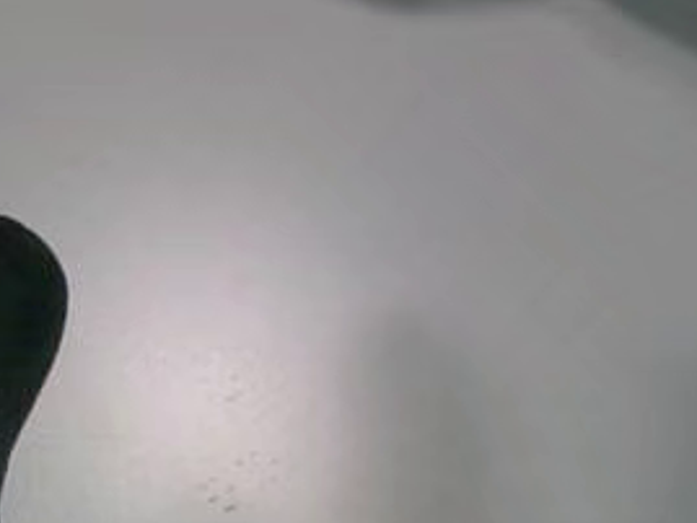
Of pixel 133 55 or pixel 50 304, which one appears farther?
pixel 133 55

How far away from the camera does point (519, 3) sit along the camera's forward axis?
276 millimetres

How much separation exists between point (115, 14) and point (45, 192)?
0.214 ft

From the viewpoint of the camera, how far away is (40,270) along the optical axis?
0.322 ft

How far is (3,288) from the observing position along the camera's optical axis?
0.289 feet

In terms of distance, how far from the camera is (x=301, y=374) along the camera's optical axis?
0.693 ft

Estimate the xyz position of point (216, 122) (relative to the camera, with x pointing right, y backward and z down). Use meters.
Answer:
(-0.033, -0.256, -0.034)

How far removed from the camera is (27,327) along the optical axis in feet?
0.30

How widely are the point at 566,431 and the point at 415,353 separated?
0.106ft

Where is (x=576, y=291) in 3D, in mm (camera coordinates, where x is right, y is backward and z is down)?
(47, -221, 6)

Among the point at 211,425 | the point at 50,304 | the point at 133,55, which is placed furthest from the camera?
the point at 133,55

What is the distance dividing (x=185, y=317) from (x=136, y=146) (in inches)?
2.12

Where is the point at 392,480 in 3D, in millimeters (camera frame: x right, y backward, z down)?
(8, -198, 40)

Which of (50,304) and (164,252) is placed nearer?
(50,304)

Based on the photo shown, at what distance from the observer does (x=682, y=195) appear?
238mm

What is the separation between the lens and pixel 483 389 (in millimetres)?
208

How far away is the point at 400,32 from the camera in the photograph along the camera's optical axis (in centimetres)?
27.3

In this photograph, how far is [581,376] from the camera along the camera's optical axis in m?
0.21

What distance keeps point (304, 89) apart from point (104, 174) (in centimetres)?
5.4

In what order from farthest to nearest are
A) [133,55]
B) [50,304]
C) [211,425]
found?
[133,55] → [211,425] → [50,304]

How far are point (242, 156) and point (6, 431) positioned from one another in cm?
16.3

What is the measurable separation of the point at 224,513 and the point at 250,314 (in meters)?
0.04
